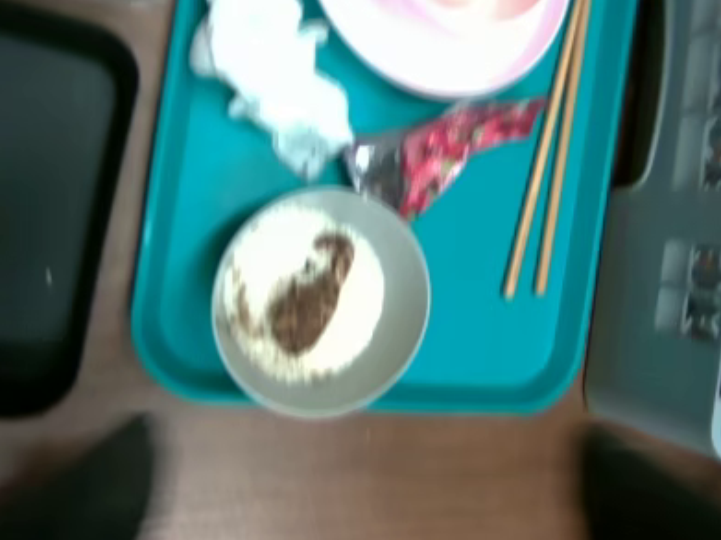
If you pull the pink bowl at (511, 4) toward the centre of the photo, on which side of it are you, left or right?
Left
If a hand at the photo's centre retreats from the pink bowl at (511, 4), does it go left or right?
Left
